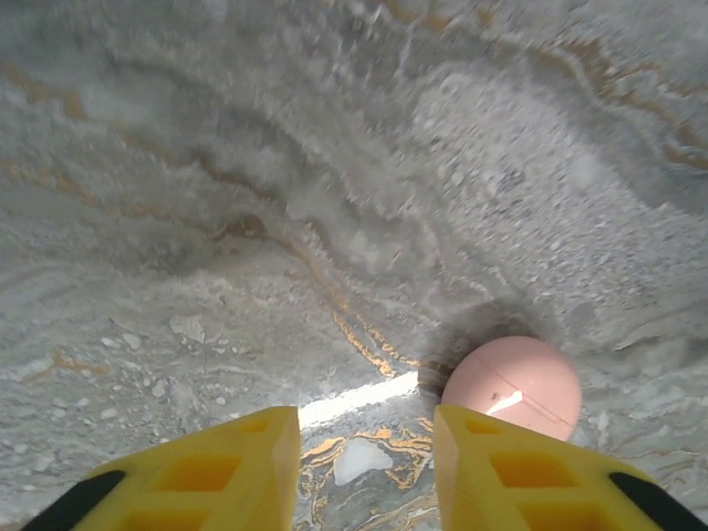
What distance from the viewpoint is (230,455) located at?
0.07 m

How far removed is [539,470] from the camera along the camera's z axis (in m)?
0.07

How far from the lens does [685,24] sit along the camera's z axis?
143 mm

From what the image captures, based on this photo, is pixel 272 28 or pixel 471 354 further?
pixel 471 354

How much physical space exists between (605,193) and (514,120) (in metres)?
0.05

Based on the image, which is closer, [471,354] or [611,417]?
[471,354]

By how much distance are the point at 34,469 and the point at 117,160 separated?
0.09 m

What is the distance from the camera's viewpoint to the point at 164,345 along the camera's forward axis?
0.412 feet

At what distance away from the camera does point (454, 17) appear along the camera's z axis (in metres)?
0.12

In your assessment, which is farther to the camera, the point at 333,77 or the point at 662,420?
the point at 662,420

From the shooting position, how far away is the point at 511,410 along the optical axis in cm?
13.7

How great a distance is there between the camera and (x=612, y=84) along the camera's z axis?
142 mm

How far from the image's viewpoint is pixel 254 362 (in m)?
0.13

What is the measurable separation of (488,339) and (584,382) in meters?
0.05

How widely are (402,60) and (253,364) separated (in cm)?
10.0

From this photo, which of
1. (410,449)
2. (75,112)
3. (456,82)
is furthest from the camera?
(410,449)

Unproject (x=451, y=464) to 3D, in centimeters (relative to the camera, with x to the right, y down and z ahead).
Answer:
(1.6, 3.4, 7.5)

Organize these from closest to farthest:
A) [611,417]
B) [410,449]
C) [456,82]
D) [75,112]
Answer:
[75,112]
[456,82]
[410,449]
[611,417]

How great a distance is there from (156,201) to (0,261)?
0.04m

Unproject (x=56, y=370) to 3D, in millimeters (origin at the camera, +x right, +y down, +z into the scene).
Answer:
(-84, 29, 120)

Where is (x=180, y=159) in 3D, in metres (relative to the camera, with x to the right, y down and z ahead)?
(-0.047, -0.028, 0.115)

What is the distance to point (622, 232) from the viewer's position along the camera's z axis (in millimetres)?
158

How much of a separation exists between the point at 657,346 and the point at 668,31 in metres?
0.12
